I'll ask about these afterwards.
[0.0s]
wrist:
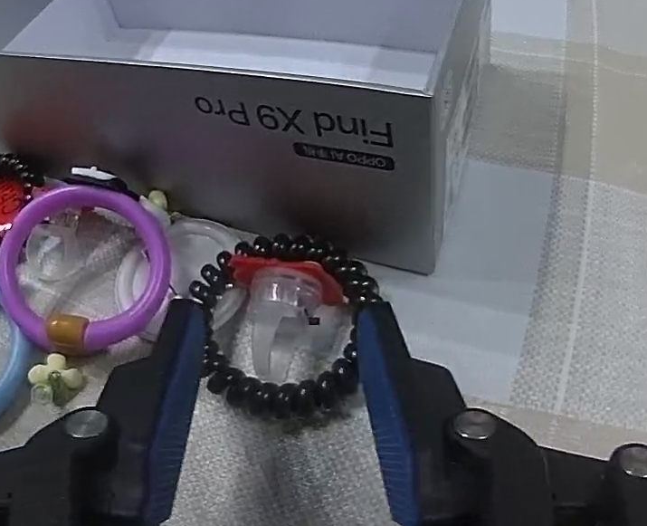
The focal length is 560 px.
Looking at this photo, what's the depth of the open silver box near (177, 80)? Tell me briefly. About 120 millimetres.
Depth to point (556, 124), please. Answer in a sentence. I'd estimate 175 millimetres.
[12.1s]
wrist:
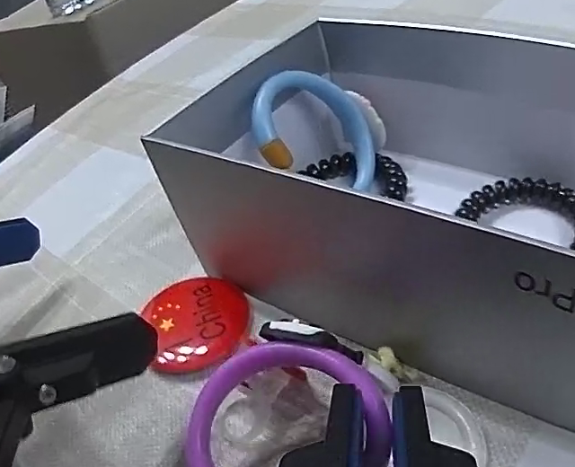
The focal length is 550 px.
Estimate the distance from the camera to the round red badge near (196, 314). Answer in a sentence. The round red badge near (196, 314) sits about 192 millimetres away.
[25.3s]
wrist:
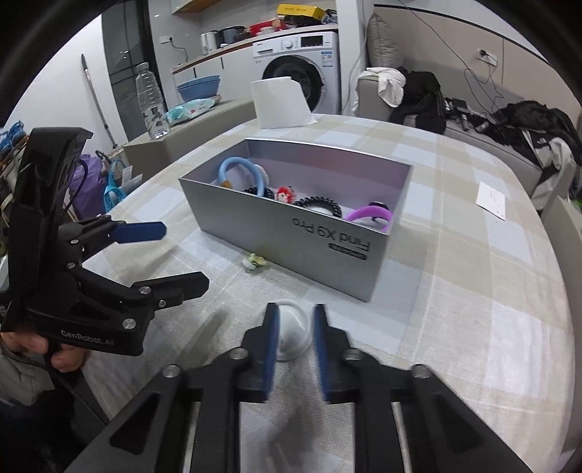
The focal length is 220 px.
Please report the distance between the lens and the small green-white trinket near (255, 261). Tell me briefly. 177 millimetres or so.
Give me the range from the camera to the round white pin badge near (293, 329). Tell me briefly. Around 135 millimetres.
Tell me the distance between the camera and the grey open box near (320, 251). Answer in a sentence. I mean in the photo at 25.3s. I'd estimate 141 millimetres.
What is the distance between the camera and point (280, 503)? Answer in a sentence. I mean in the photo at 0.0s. It's roughly 126 millimetres from the lens.
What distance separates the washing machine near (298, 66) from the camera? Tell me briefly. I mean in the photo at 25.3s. Somewhere near 1016 millimetres.
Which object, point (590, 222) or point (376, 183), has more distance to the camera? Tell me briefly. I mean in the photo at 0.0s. Point (590, 222), by depth.
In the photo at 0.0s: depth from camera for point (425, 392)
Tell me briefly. Estimated at 91 millimetres.
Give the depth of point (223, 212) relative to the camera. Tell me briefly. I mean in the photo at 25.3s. Maybe 171 millimetres.
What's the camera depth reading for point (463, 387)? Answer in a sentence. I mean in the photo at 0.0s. It's roughly 135 millimetres from the lens.
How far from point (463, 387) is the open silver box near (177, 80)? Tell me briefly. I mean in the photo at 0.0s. Looks like 101 millimetres.
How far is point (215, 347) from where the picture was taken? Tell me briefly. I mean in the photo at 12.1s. Roughly 180 millimetres from the viewpoint.
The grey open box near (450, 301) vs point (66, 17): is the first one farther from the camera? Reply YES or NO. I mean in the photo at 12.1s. NO.
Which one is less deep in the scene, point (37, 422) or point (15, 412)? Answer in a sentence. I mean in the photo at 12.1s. Point (15, 412) is in front.
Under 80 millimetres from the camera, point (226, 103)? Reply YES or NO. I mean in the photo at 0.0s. NO.
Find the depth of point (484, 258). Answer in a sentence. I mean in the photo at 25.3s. The depth is 163 millimetres.
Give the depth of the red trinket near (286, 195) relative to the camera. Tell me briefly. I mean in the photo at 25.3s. Estimated at 220 millimetres.
